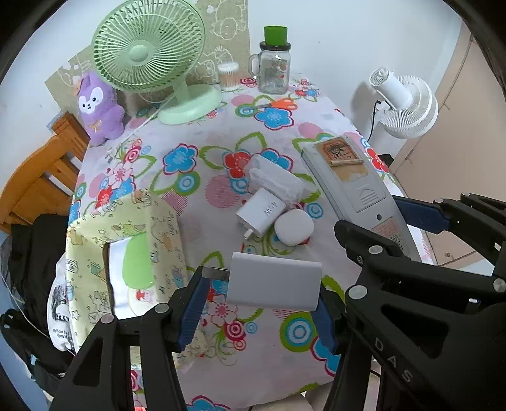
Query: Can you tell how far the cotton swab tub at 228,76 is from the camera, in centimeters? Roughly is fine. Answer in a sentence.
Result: Looking through the camera, the cotton swab tub at 228,76 is about 40cm away.
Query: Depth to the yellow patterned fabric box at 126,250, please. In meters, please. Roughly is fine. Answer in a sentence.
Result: From where the picture was taken, the yellow patterned fabric box at 126,250 is about 0.25m away.
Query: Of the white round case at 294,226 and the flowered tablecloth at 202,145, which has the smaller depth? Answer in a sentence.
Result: Of the white round case at 294,226 and the flowered tablecloth at 202,145, the shallower in depth is the white round case.
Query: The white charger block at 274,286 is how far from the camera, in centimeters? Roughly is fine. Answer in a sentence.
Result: From where the picture was taken, the white charger block at 274,286 is about 9cm away.
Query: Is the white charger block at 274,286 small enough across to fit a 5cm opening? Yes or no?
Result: Yes
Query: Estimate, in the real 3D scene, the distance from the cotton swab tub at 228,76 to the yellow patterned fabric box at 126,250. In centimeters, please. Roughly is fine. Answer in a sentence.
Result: As the crow flies, the cotton swab tub at 228,76 to the yellow patterned fabric box at 126,250 is 46cm.
